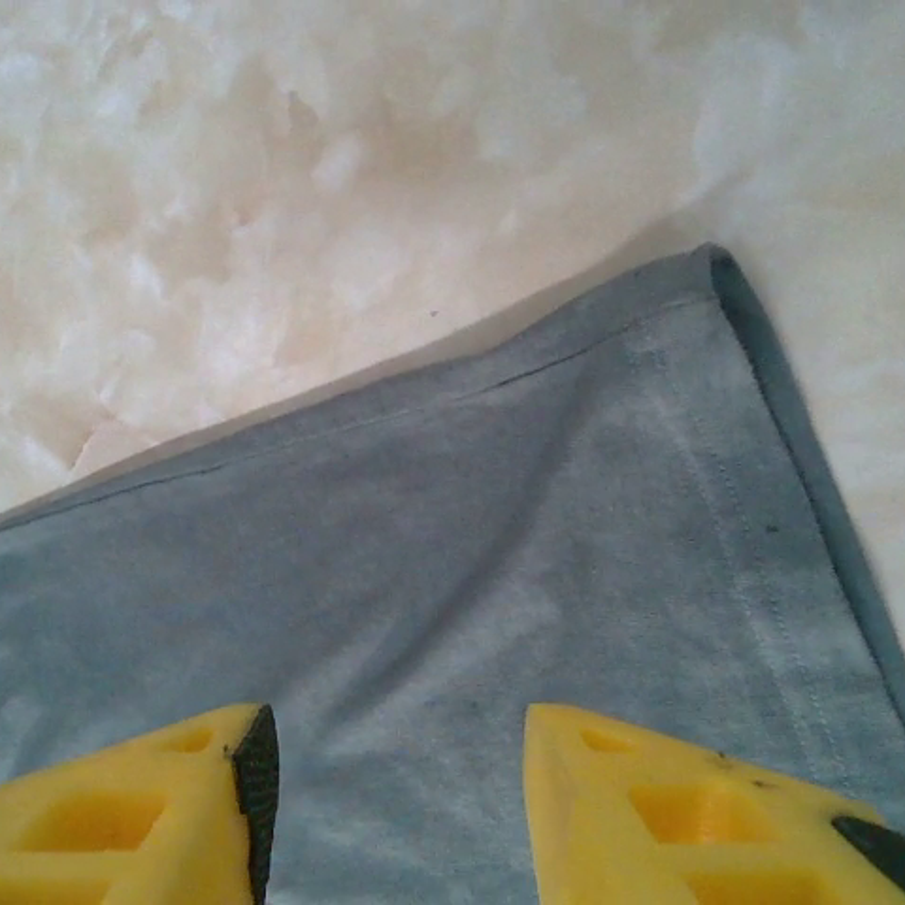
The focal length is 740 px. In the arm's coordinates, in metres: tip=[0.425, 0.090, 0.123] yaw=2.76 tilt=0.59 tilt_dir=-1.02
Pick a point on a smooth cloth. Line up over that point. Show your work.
Smooth cloth: pixel (572, 517)
Going straight down, the gripper lands at: (597, 555)
Gap right in the image ≈ -0.007 m
Gap up in the image ≈ 0.009 m
Image right, in the arm's axes = (cos(yaw), sin(yaw)) = (cos(2.76), sin(2.76)) = (-0.928, 0.372)
Image up, in the arm's axes = (-sin(yaw), cos(yaw)) = (-0.372, -0.928)
Move = gap right × image right + gap up × image up = -0.007 × (-0.928, 0.372) + 0.009 × (-0.372, -0.928) = (0.003, -0.011) m
Target = tip + move = (0.425, 0.090) + (0.003, -0.011) = (0.428, 0.079) m
Length of the move = √(0.003² + (-0.011)²) = 0.011 m
Lined up before the move (within 0.02 m)? 0.011 < 0.02, so yes
